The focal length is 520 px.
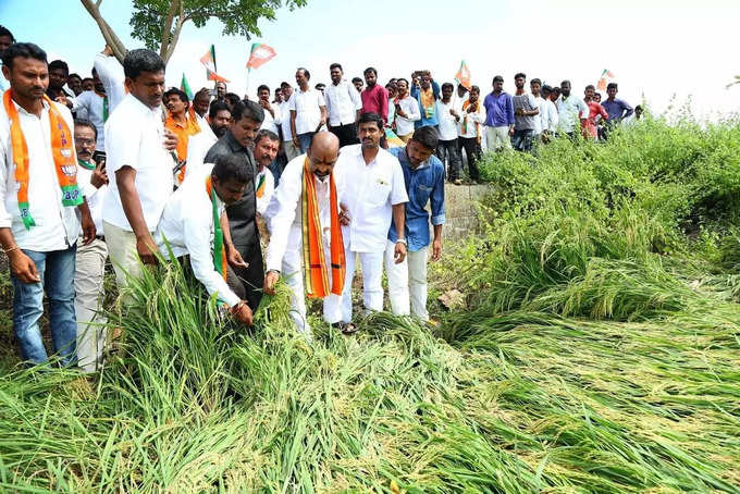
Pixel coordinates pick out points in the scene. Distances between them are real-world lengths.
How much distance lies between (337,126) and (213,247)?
546cm

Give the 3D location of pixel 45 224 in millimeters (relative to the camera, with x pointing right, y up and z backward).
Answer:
(-1682, 116, -2705)

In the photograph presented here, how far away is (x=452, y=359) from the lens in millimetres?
3195

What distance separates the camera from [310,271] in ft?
12.3

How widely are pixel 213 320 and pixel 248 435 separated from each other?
0.64 m

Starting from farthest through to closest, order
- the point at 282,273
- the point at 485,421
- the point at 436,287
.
the point at 436,287 > the point at 282,273 > the point at 485,421

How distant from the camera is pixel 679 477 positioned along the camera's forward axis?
81.4 inches

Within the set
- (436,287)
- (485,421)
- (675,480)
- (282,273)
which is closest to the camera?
(675,480)

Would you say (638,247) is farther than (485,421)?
Yes

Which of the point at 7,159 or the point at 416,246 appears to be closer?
the point at 7,159

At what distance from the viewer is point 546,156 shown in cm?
761

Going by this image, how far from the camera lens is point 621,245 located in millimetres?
4344

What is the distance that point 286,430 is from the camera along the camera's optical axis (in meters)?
2.36

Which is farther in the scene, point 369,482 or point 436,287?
point 436,287

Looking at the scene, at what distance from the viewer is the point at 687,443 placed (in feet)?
7.33

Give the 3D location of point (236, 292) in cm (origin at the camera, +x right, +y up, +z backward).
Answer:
(-78, -26, -305)

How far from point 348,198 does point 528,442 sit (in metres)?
2.35

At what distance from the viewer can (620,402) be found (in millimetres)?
2605

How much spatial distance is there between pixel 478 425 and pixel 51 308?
237 cm

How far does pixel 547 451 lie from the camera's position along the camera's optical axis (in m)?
2.25

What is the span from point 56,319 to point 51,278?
0.24 meters

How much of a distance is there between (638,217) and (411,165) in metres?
2.23

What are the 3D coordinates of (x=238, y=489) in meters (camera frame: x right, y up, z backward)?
(-0.50, -0.93, -2.01)
